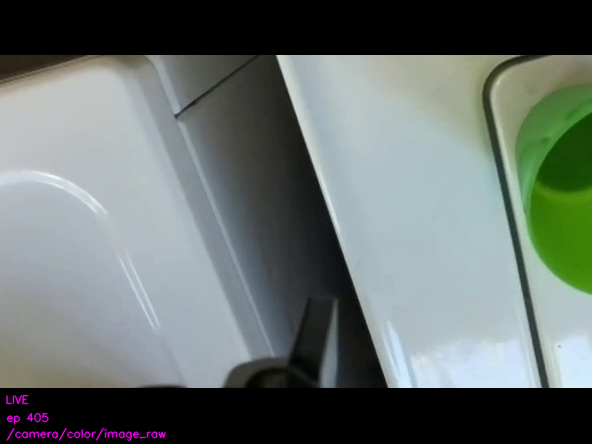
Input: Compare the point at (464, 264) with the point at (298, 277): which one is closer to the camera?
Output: The point at (464, 264), it seems.
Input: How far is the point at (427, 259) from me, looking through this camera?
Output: I'd say 0.313 m.
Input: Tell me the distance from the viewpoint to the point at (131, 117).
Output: Estimated at 0.298 m.
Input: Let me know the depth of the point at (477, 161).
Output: Close to 0.296 m.
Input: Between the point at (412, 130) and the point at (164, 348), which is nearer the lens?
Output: I'd say the point at (412, 130).
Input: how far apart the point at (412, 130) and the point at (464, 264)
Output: Looks like 0.075 m.
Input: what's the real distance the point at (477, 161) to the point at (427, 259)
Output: Just about 0.055 m.
